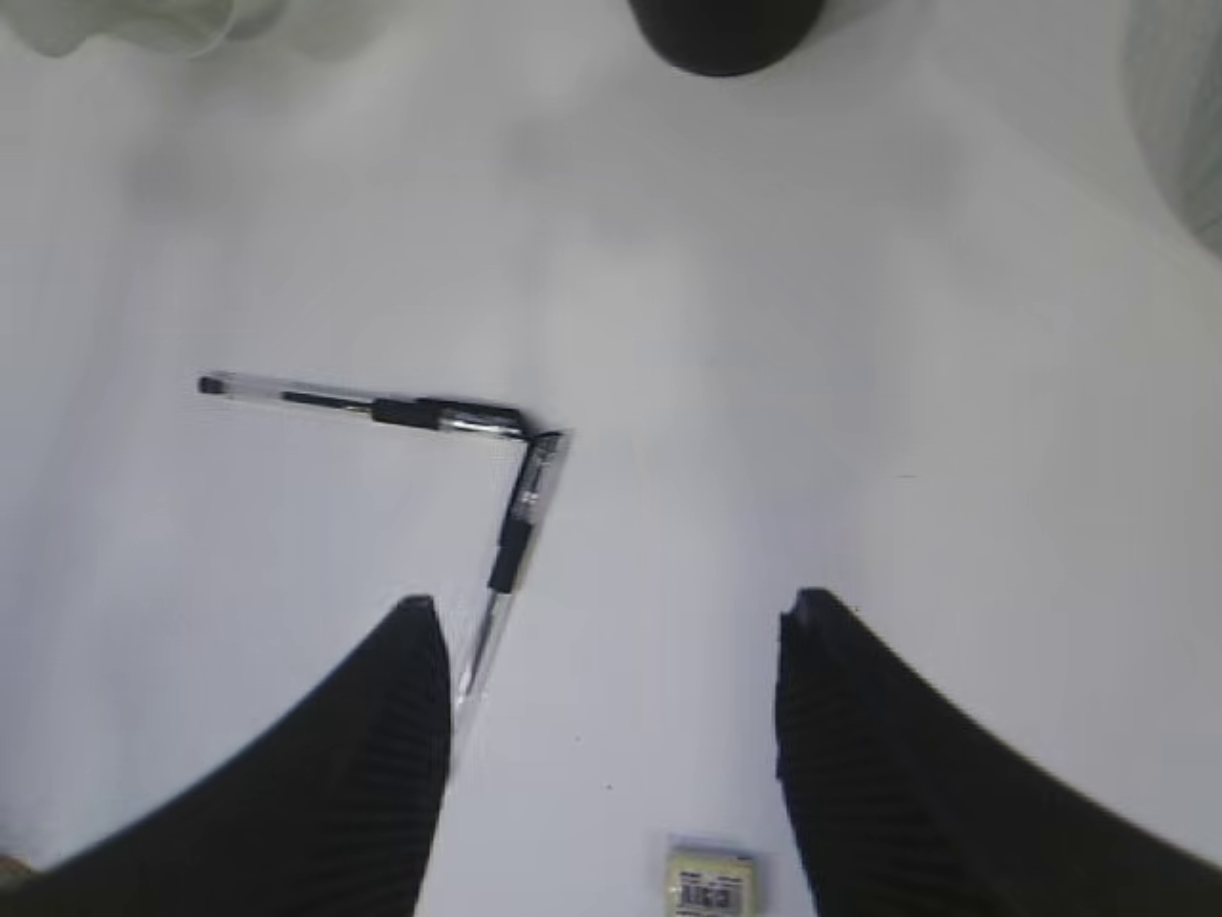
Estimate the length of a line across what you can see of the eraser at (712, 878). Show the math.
True size ≈ 3.6 cm
Endpoints: (665, 878), (762, 878)
Size in the image = 762 − 665 = 97 px
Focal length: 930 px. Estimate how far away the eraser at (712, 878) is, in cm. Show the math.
Depth = focal length × true size ÷ size in the image = 930 × 3.6 ÷ 97 = 34.5 cm
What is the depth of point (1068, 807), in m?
0.073
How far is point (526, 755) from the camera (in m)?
0.378
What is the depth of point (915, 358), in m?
0.352
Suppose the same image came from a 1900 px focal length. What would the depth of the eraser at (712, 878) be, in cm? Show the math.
Depth = focal length × true size ÷ size in the image = 1900 × 3.6 ÷ 97 = 70.5 cm
